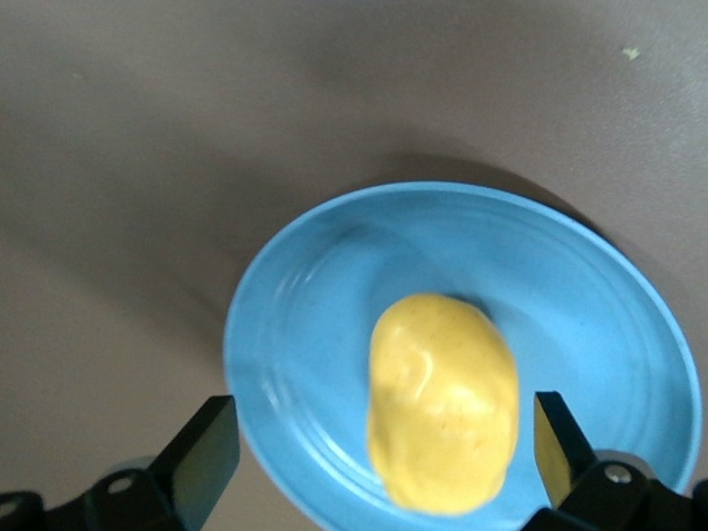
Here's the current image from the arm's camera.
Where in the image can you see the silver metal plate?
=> I don't see any silver metal plate in this image.
Locate a potato and estimate the distance from the camera (cm).
=> (441, 402), 17.4 centimetres
